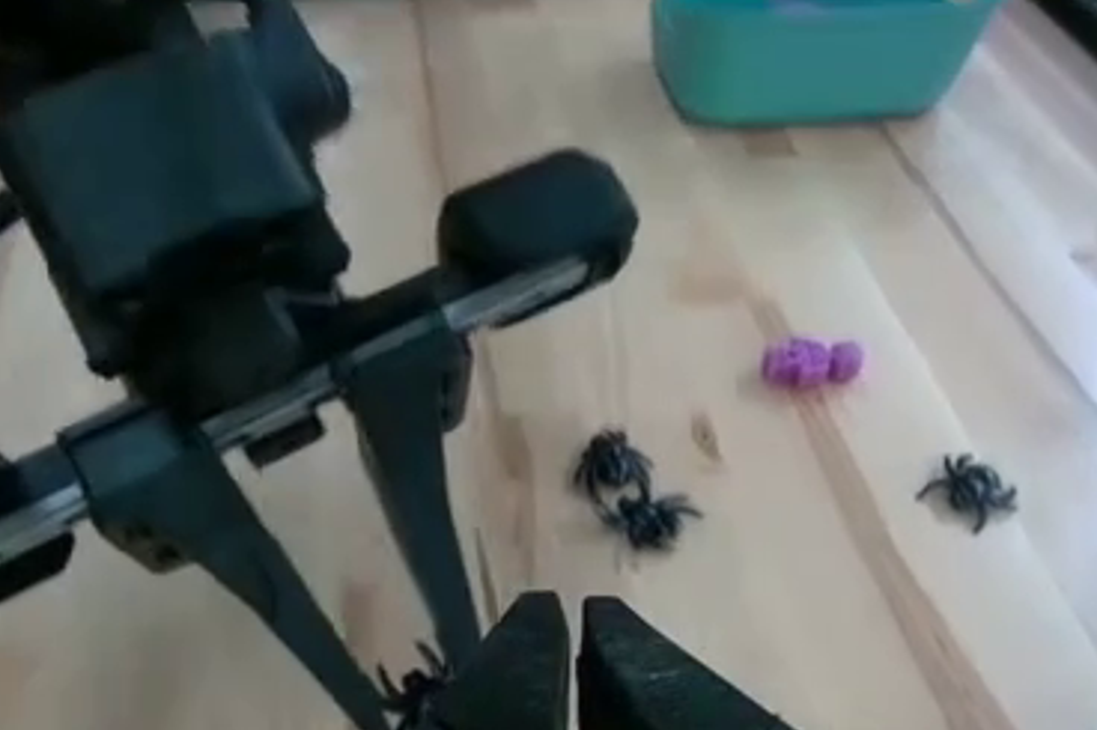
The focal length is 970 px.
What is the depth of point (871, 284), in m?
0.39
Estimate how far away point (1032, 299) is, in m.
0.38
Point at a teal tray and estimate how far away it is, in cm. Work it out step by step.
Position in the image: (821, 40)
Edges: (654, 40), (976, 40)
Span in the image = 976 - 654 = 322 px
Real span: about 14.3 cm
Depth = focal length * real span / span in the image = 970 * 14.3 / 322 = 43.1 cm
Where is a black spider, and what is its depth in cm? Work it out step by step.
Position in the image: (973, 490)
Edges: (941, 474), (1002, 511)
Span in the image = sqrt((1002 - 941)^2 + (511 - 474)^2) = 71 px
Real span: about 2.2 cm
Depth = focal length * real span / span in the image = 970 * 2.2 / 71 = 30.1 cm
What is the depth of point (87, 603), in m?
0.29
